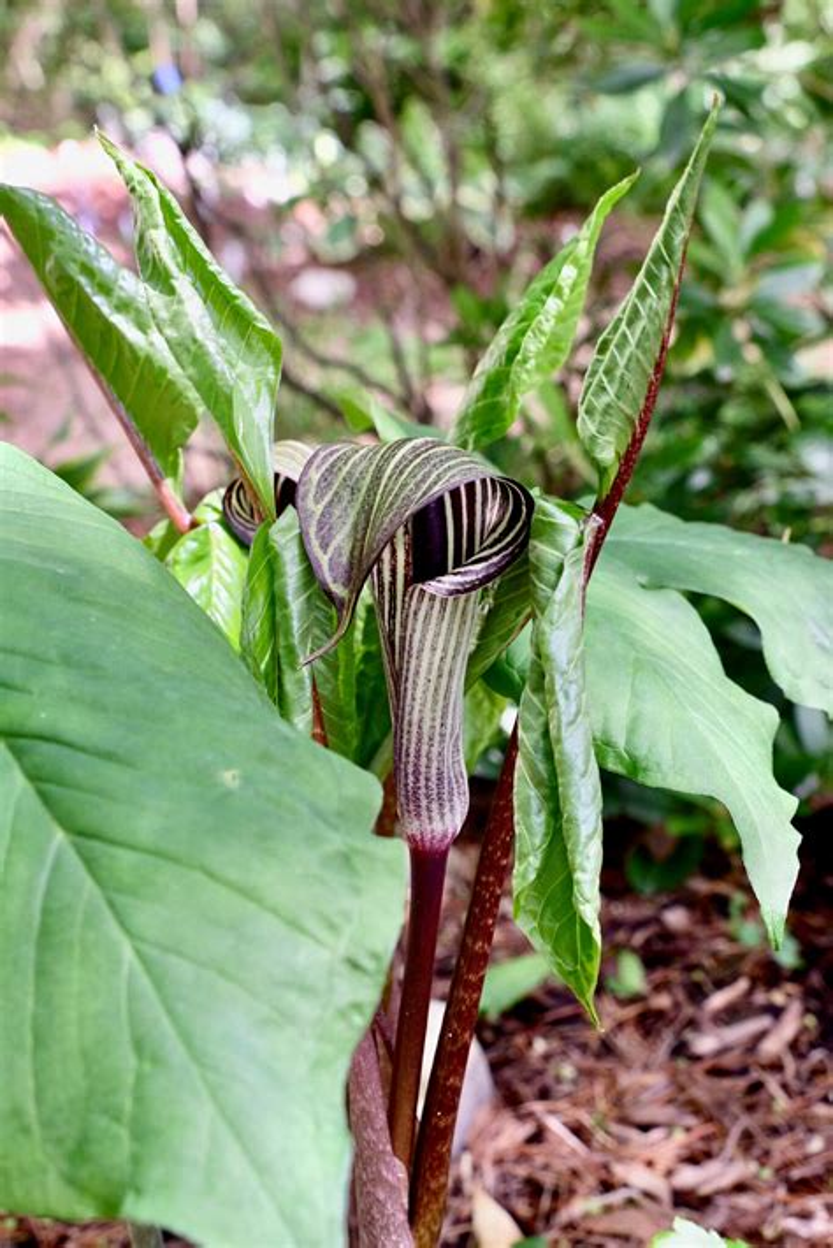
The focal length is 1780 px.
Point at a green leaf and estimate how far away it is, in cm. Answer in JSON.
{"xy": [557, 767], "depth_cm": 41.7}
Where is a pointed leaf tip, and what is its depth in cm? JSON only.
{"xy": [638, 338], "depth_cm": 43.8}
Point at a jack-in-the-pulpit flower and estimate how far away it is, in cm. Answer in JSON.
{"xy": [415, 593], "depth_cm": 44.2}
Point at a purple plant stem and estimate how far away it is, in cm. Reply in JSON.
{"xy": [415, 997], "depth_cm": 48.7}
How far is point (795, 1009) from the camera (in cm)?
80.1
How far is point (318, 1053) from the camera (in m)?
0.339
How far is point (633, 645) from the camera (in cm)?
49.7
